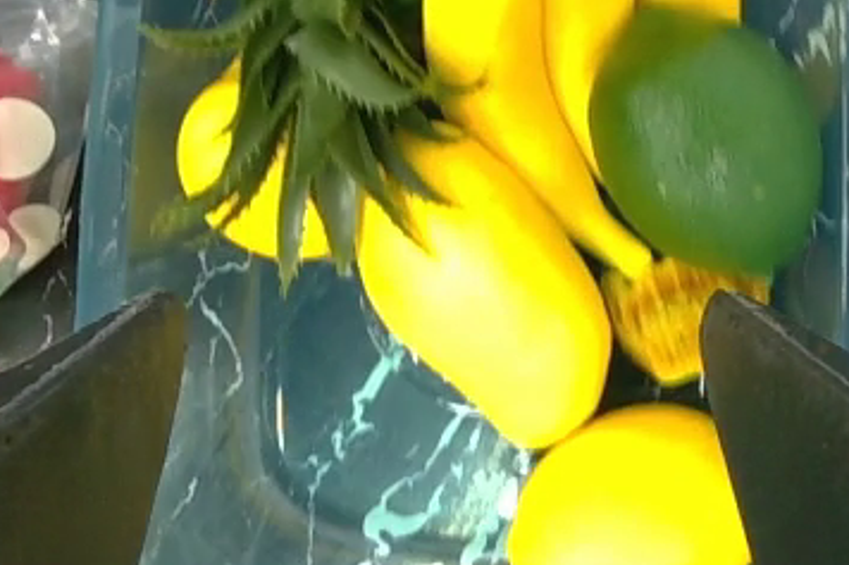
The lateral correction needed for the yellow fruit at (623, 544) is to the right.
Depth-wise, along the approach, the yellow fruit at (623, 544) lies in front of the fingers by 2 cm.
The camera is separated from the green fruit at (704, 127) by 27 cm.
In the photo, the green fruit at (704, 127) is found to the right of the gripper.
